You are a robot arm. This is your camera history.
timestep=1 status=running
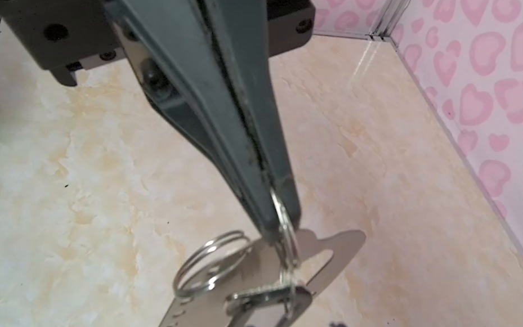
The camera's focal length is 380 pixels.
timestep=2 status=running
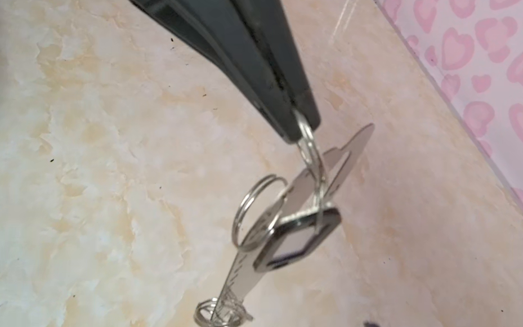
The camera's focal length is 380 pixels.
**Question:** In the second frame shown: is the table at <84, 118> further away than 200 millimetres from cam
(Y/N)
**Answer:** Y.

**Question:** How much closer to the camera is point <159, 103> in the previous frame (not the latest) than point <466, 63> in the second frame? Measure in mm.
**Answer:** 502 millimetres.

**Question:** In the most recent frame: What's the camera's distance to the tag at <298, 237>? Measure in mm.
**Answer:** ~108 millimetres.

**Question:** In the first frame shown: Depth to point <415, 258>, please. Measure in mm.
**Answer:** ~506 millimetres.

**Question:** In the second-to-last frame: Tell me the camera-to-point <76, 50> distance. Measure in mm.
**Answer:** ~133 millimetres.

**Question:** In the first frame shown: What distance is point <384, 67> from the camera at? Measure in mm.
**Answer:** ~745 millimetres.

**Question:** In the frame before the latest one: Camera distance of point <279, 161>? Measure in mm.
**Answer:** ~91 millimetres.

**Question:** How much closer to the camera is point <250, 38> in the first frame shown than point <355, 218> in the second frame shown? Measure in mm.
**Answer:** 389 millimetres.

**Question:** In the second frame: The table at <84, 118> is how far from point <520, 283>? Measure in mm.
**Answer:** ~591 millimetres.

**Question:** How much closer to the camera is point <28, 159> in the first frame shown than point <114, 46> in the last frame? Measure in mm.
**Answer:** 91 millimetres.

